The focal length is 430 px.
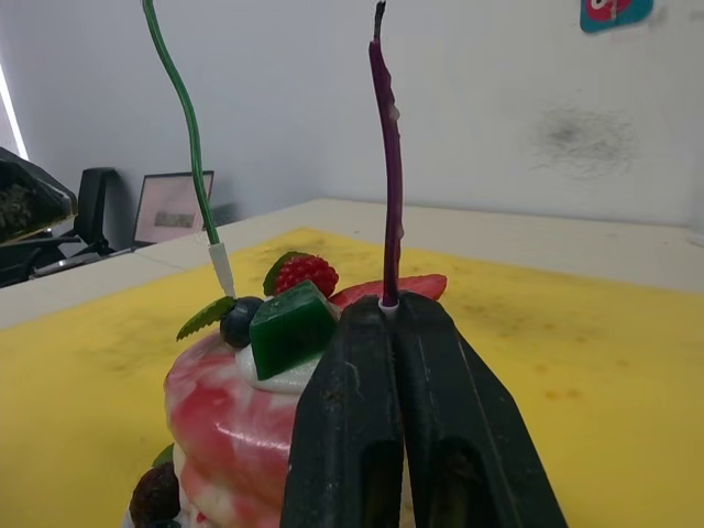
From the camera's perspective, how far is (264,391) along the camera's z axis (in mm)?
114

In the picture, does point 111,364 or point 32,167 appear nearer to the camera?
point 32,167

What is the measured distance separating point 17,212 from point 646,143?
635 millimetres

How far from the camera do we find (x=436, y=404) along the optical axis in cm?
6.3

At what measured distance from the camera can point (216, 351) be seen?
5.20 inches

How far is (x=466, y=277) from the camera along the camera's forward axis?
394 mm

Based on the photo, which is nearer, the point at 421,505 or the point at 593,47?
the point at 421,505

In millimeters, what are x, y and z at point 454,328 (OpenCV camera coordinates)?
(20, 11, 81)

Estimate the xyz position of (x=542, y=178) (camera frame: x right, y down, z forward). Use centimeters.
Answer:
(28.4, -13.4, 62.7)

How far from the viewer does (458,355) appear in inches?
2.83

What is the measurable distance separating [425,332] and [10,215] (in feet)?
0.403

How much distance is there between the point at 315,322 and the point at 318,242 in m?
0.438

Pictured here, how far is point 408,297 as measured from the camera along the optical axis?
0.098m

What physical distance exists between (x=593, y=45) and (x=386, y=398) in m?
0.642

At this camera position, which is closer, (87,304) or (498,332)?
(498,332)

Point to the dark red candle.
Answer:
(392, 165)

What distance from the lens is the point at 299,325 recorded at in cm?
11.2

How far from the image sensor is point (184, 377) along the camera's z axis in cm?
12.5
